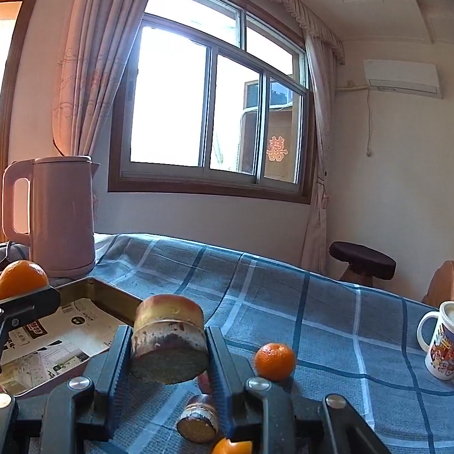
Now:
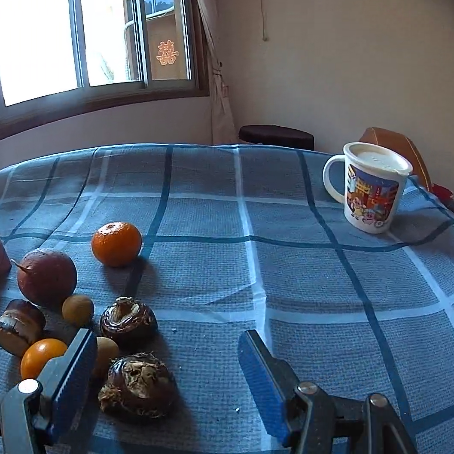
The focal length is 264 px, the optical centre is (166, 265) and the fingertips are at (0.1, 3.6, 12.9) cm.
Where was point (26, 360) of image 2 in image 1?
[221, 452]
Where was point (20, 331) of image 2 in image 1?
[214, 425]
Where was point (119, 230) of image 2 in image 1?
[283, 354]
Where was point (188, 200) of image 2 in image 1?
[316, 329]
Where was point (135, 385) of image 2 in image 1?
out of view
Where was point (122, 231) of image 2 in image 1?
[285, 355]
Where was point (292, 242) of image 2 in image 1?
[389, 383]
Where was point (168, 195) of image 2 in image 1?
[301, 321]
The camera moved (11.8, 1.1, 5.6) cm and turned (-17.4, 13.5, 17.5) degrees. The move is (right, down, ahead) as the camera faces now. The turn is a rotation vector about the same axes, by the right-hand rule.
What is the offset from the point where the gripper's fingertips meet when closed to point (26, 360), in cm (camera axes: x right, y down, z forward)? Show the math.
Match in image 1: (221, 452)
Lens distortion: too large to triangulate
Depth ~ 13.8 cm
Right of the camera ~ -8.6 cm
Down from the camera ~ 5.9 cm
From the fingertips = (right, down, depth) - fingertips = (-8.6, 5.9, 13.8) - (0.1, 3.6, 12.9) = (-8.7, 2.3, 0.9) cm
Is that point where the fingertips would close? no
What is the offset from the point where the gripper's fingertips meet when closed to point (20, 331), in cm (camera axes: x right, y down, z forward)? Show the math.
Match in image 1: (214, 425)
Lens distortion: too large to triangulate
Depth ~ 15.6 cm
Right of the camera ~ -10.0 cm
Down from the camera ~ 4.5 cm
From the fingertips = (right, down, depth) - fingertips = (-10.0, 4.5, 15.6) - (0.1, 3.6, 12.9) = (-10.1, 0.9, 2.7) cm
Is that point where the fingertips would close? no
